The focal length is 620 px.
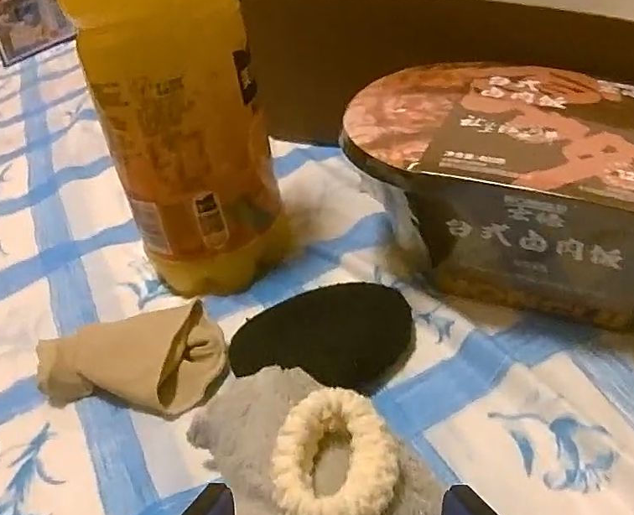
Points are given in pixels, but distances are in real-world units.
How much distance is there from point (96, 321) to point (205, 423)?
139mm

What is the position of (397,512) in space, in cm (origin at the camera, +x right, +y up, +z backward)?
(2.5, -8.0, -18.5)

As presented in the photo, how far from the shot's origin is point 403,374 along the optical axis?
0.28m

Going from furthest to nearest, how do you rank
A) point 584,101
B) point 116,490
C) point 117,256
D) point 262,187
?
point 117,256
point 262,187
point 584,101
point 116,490

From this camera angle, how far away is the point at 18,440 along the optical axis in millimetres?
282

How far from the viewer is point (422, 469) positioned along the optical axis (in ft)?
0.67

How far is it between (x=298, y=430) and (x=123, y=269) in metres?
0.22

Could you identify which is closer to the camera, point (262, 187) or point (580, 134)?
point (580, 134)

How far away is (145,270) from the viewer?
37.8cm

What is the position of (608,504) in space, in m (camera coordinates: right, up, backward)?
(0.112, -0.092, -0.208)

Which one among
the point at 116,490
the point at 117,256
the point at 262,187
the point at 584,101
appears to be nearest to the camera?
the point at 116,490

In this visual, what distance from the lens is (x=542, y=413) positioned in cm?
24.7

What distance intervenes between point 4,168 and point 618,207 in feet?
1.73

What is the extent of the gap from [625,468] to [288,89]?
33.4 centimetres

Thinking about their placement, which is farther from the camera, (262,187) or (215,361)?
(262,187)

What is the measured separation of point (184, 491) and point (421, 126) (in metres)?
0.19

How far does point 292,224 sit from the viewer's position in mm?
386

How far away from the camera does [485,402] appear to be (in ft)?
0.84

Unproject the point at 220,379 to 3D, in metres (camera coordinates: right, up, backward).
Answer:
(-0.046, -0.057, -0.293)

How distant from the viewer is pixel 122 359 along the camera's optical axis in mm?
289

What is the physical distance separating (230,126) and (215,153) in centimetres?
1.5

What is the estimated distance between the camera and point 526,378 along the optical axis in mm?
263

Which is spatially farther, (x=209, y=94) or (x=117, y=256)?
(x=117, y=256)
